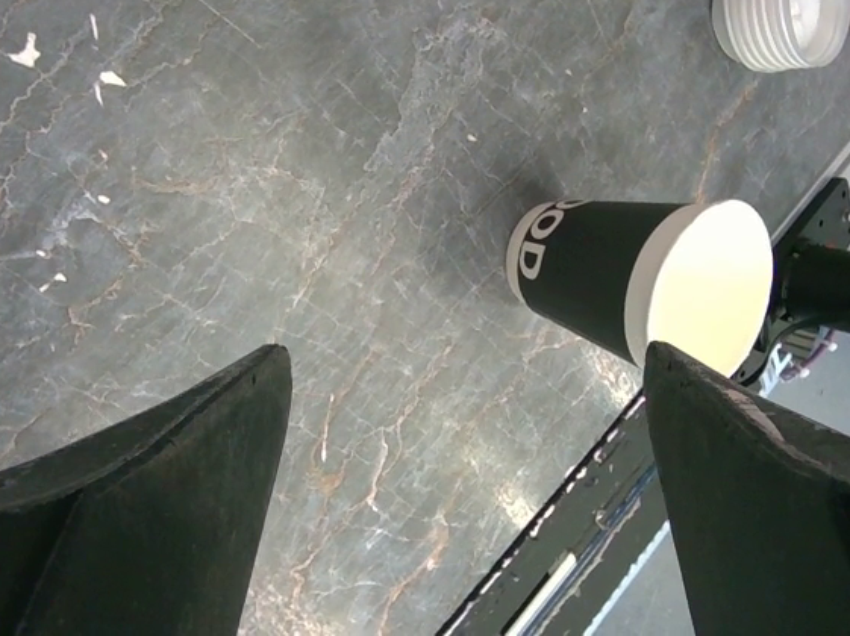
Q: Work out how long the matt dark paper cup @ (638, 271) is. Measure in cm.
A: It's about 12.5cm long.
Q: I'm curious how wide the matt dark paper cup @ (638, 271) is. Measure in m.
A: My estimate is 0.073m.
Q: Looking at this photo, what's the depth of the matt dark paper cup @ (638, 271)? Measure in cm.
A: I'd estimate 26.9cm.
